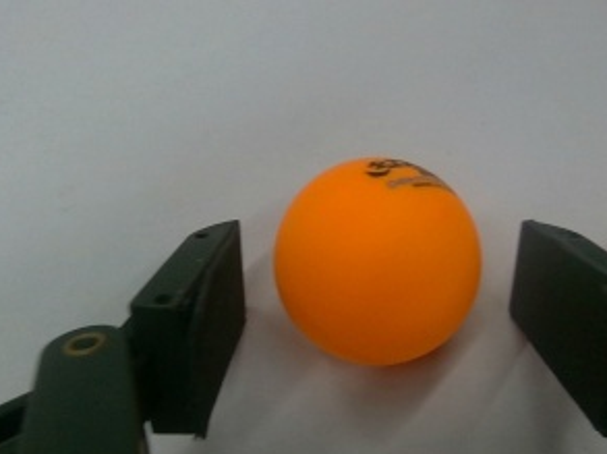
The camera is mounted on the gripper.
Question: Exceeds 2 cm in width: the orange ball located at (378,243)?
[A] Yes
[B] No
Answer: [A]

